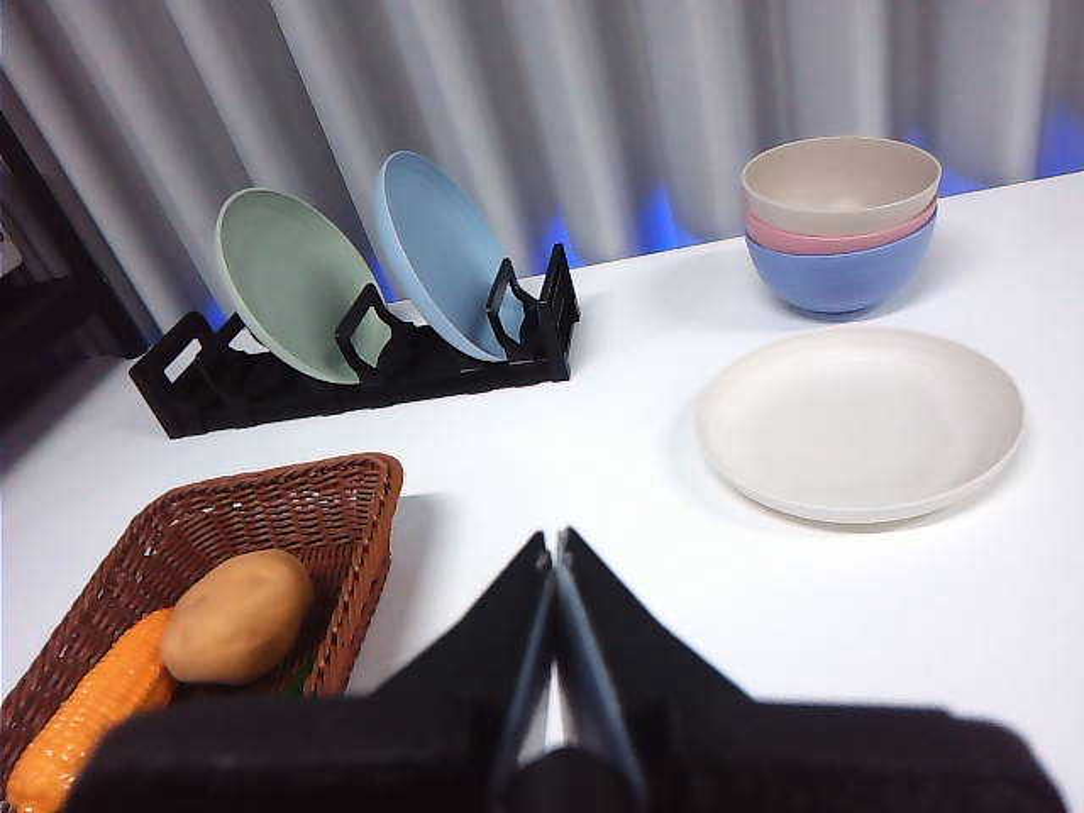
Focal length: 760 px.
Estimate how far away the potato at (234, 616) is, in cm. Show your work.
True span ≈ 6.2 cm
Endpoints: (202, 579), (276, 663)
Apparent span = sqrt((276 - 202)^2 + (663 - 579)^2) = 112 px
Distance from the camera = focal length * true span / apparent span = 760 * 6.2 / 112 = 42.1 cm
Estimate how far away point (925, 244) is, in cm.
59.0
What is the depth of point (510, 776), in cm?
8.4
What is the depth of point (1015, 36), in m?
0.664
